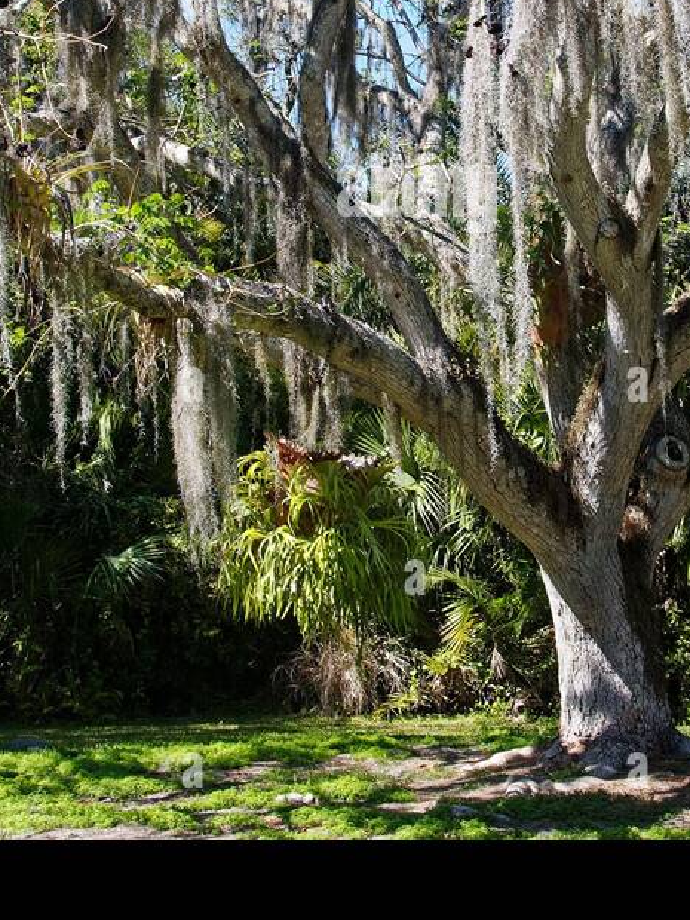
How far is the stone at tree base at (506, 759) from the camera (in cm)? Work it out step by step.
Edges: (471, 768), (542, 753)
Physical size ≈ 40.4 cm
Size in the image = √((542 - 471)² + (768 - 753)²) = 73 px
Focal length ≈ 1740 px
Distance = focal length · physical size / size in the image = 1740 · 40.4 / 73 = 963.0 cm
